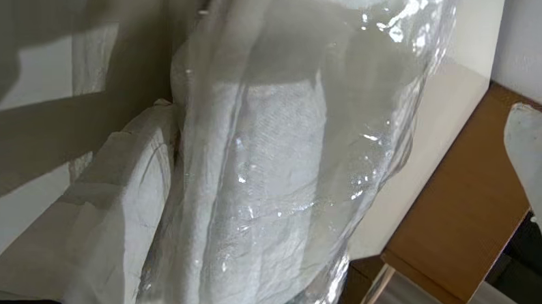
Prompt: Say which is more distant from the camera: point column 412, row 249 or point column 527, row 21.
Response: Probably point column 412, row 249.

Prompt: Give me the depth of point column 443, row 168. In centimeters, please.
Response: Maybe 71.1 cm.

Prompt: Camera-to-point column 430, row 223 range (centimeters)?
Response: 70.1 cm.

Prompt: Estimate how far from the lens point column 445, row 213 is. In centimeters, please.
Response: That's 69.6 cm.

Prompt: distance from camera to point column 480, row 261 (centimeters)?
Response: That's 65.9 cm.

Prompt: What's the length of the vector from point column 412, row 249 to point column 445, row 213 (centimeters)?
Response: I get 7.9 cm.

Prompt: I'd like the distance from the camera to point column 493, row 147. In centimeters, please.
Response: The camera is 68.5 cm from point column 493, row 147.

